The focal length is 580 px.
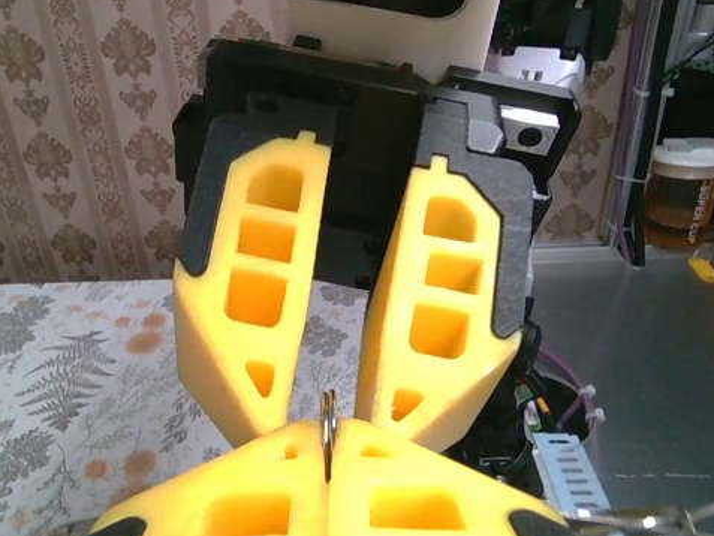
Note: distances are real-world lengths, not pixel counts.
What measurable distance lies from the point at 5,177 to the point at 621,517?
81.0 cm

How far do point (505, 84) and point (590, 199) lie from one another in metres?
0.715

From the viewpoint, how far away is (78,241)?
819 mm

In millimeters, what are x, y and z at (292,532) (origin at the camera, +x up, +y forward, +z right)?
(-28, 62, -7)

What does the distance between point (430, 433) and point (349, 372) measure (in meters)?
0.518

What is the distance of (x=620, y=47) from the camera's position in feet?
2.290

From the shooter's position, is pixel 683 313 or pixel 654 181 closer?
pixel 683 313

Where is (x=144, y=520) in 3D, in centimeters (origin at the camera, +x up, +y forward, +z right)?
(-2.7, 6.3, -2.3)

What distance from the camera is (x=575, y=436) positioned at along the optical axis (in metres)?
0.545

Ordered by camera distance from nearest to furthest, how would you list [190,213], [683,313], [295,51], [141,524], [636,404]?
[141,524] → [190,213] → [295,51] → [636,404] → [683,313]

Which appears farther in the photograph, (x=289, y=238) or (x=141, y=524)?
(x=289, y=238)

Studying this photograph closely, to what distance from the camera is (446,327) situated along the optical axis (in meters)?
0.114

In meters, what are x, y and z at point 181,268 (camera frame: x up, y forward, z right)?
(0.000, 0.107, -0.033)

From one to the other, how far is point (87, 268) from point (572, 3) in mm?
724

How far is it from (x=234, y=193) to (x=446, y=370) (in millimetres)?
53

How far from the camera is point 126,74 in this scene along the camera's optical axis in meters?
0.691

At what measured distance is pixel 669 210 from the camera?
77.9cm

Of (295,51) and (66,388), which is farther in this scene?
(66,388)

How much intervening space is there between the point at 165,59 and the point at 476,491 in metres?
0.719

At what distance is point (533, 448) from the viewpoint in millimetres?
527

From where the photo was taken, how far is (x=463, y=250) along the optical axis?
11.7 centimetres

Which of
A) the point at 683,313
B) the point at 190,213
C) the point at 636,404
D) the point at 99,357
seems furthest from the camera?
the point at 683,313

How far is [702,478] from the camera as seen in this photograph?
503mm
